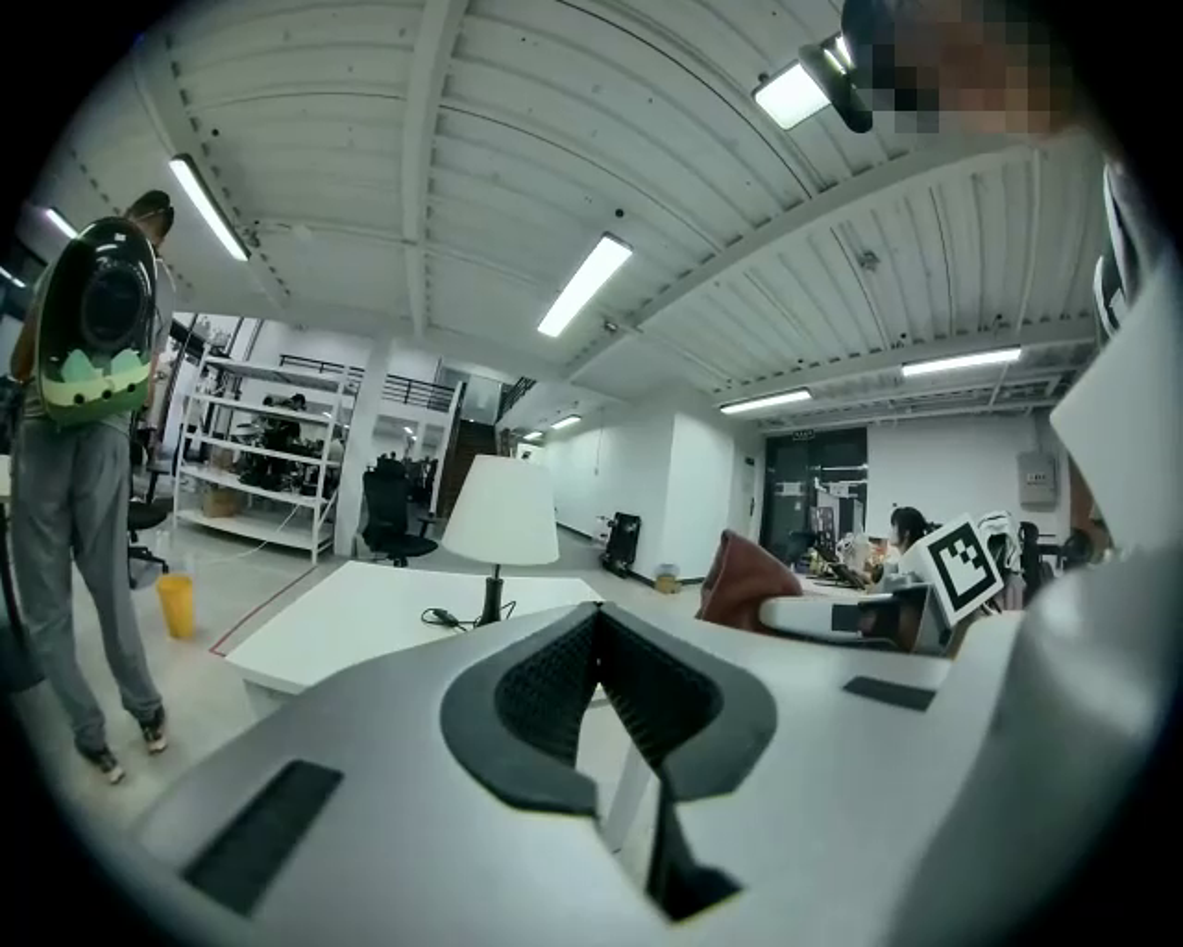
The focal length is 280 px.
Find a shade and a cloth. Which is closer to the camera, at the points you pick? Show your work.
Shade: pixel (503, 518), depth: about 43.7 cm
Cloth: pixel (745, 578), depth: about 20.2 cm
Depths: 20.2 < 43.7
Answer: cloth
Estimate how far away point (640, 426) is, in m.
4.215
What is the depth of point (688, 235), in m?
1.522
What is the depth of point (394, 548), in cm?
197.2
